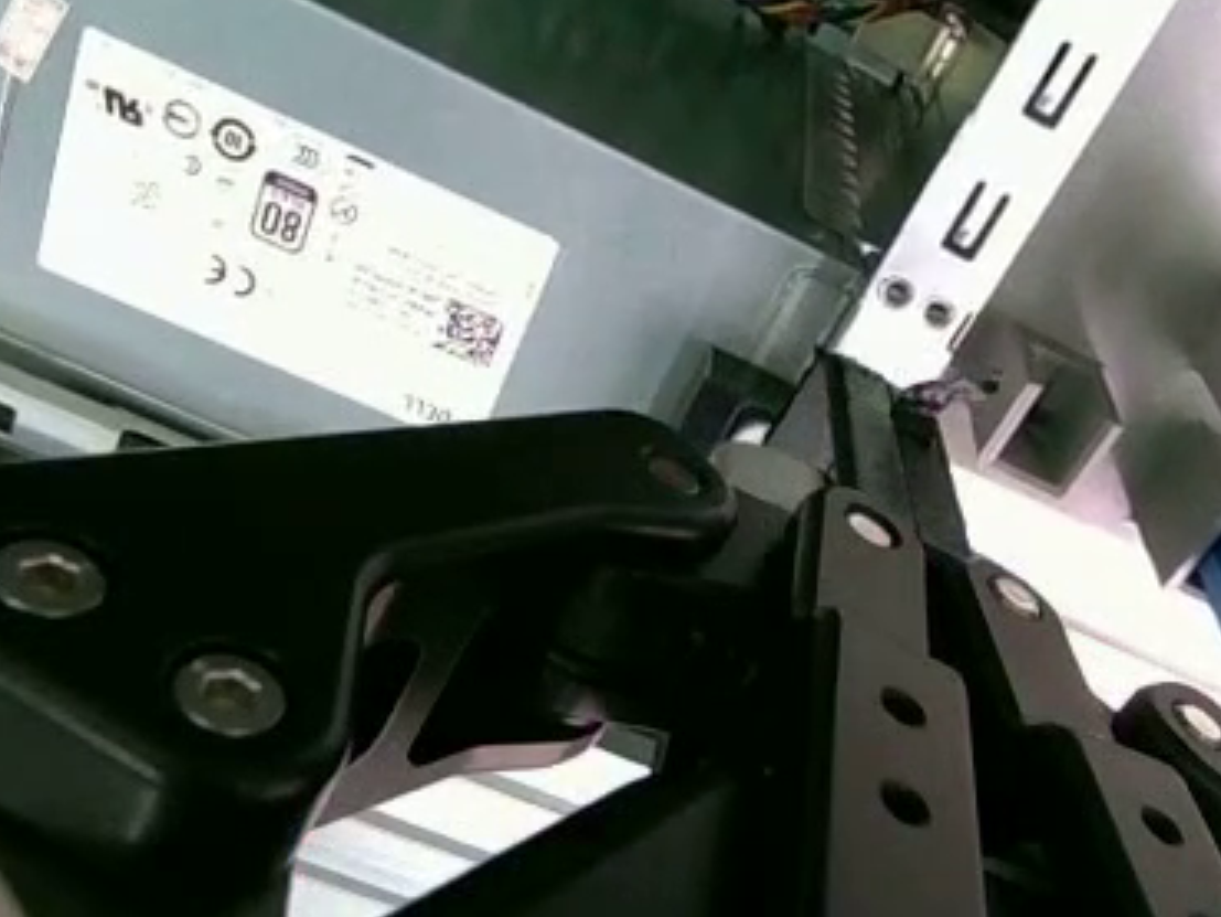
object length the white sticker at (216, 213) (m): 0.08
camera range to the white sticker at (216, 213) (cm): 21
